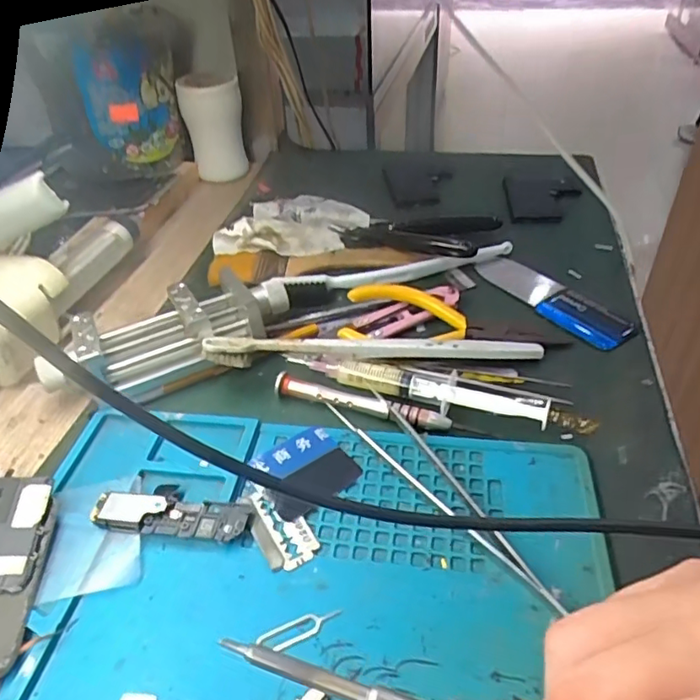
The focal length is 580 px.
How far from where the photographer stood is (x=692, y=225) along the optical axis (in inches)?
39.42

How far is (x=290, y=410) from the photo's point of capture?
0.309 m

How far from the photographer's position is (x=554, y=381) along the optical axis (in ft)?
1.013

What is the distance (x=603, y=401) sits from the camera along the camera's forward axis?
298 mm

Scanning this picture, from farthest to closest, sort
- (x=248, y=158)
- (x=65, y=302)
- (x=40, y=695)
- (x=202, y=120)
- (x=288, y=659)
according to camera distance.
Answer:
(x=248, y=158), (x=202, y=120), (x=65, y=302), (x=40, y=695), (x=288, y=659)

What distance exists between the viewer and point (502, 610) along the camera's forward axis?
221mm

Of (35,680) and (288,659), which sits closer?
(288,659)

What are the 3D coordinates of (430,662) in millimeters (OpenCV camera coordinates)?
(29, 111, 206)

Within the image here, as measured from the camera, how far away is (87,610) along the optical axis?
8.86 inches

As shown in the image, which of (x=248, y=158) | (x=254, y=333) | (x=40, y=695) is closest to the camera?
(x=40, y=695)

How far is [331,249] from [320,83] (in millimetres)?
888

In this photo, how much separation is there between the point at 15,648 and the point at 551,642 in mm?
188

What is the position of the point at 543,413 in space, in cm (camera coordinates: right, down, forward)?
(9.4, 3.1, 28.1)

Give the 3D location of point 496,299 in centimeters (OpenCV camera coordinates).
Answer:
(9.4, -3.2, 37.5)

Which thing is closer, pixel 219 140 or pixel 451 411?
pixel 451 411

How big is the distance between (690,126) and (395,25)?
1508 millimetres

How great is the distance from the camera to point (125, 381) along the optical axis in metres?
0.311

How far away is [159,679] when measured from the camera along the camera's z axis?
205mm

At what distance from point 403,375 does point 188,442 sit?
14.2cm

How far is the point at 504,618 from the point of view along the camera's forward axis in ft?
0.716

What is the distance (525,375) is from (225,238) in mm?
232

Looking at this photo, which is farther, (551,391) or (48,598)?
(551,391)

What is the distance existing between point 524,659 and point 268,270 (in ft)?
0.939
